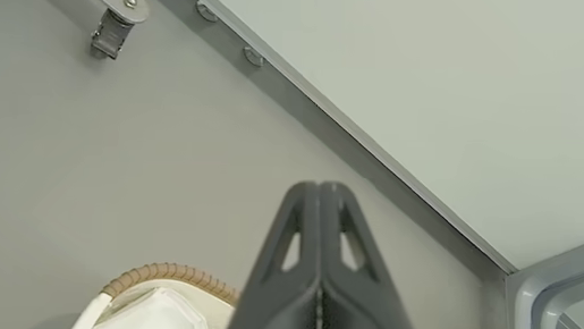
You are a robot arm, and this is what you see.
what is distance of pixel (x=441, y=136) to the camera 777 mm.
Between pixel (x=511, y=325) and pixel (x=580, y=85), which is nearer the lens? Pixel (x=580, y=85).
Checking: how far is pixel (x=225, y=268) from my camera right now? 631 mm.
